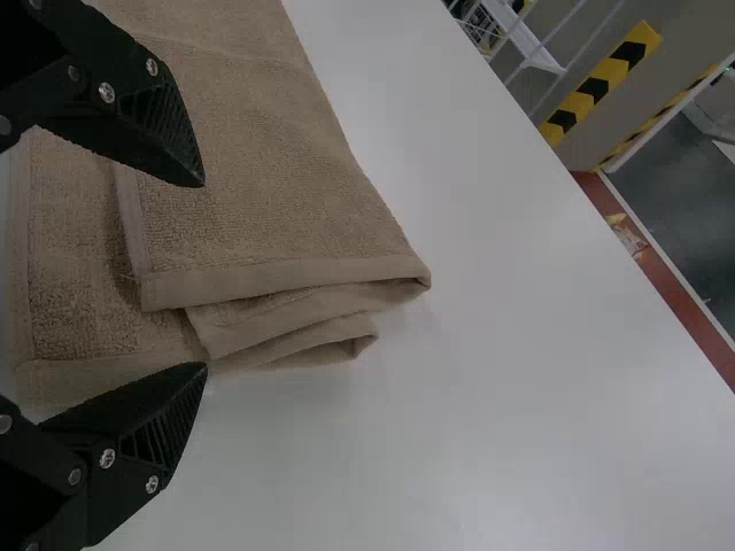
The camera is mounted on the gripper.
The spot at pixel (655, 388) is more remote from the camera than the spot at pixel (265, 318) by 156 mm.
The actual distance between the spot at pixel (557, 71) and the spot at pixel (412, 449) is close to 2228 mm.
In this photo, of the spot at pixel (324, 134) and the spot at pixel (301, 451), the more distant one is the spot at pixel (324, 134).
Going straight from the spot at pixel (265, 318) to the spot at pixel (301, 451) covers 67 mm.
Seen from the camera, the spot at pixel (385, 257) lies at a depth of 278 mm.
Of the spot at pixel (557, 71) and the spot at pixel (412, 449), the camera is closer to the spot at pixel (412, 449).
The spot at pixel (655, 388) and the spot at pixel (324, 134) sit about 346 mm from each other.
